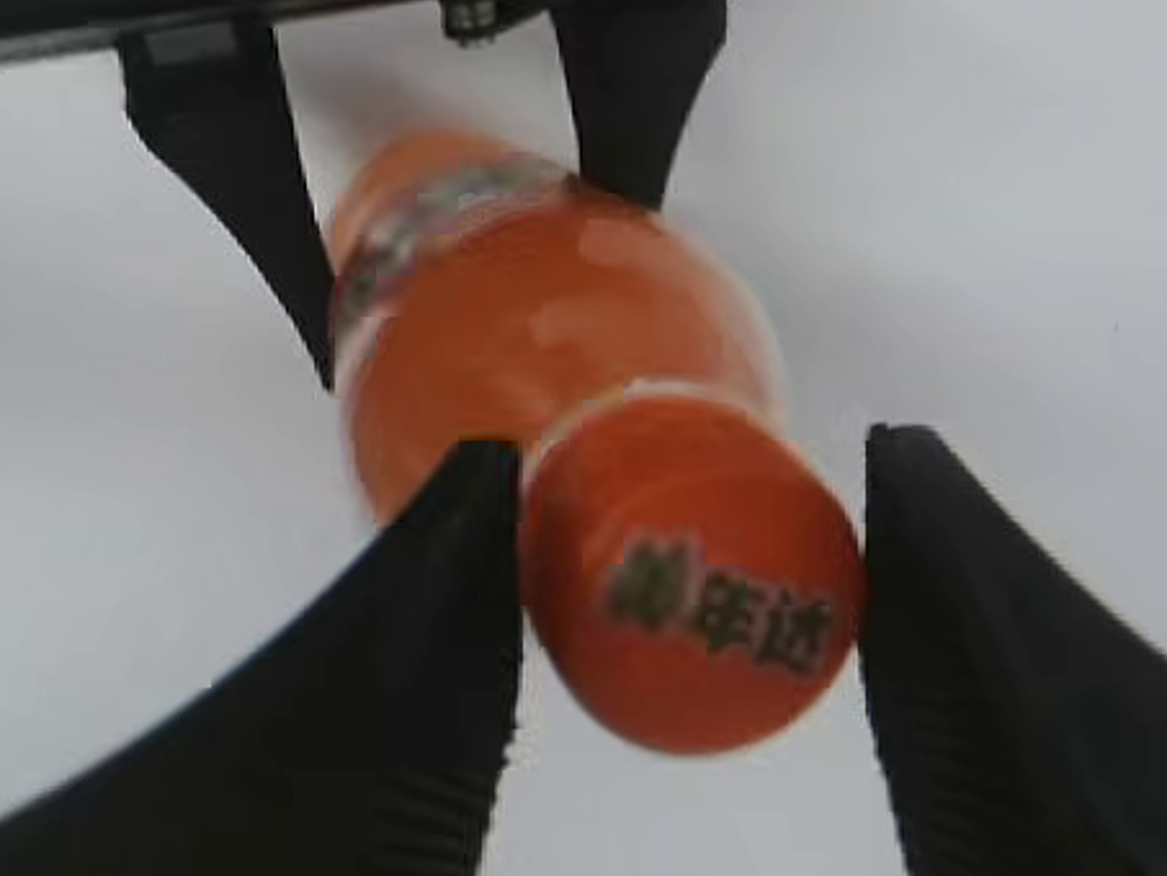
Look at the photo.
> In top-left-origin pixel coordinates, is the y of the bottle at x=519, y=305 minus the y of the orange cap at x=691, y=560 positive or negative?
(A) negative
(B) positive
(A) negative
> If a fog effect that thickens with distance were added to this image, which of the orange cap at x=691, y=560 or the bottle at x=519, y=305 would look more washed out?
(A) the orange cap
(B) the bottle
(B) the bottle
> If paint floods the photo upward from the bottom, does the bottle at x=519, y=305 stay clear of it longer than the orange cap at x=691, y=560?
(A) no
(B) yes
(B) yes
